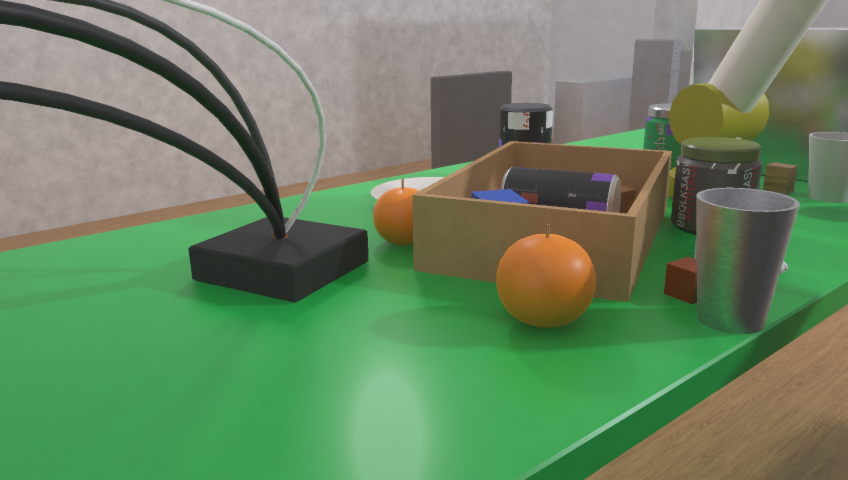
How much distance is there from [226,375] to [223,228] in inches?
14.13

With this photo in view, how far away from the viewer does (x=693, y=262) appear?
58.3cm

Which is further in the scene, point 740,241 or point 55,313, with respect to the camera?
point 55,313

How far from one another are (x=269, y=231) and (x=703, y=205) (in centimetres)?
39.3

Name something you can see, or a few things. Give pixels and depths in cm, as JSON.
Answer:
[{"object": "cup", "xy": [828, 167], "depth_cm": 84.8}]

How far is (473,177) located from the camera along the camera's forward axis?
2.475 ft

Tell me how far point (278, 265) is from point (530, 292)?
21.8cm

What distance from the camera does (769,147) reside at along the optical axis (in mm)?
981

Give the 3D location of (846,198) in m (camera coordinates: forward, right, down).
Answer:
(0.857, 0.532, -0.052)

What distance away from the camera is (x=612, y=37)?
4331mm

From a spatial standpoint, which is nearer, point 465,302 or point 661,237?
point 465,302

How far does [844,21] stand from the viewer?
3334 millimetres

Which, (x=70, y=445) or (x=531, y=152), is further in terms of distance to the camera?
(x=531, y=152)

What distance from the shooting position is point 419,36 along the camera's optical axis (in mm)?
3966

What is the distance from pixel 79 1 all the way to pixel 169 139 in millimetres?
117

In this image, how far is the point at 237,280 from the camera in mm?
608

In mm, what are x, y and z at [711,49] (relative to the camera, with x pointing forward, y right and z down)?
(978, 413, -274)

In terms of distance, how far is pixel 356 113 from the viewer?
3805 millimetres
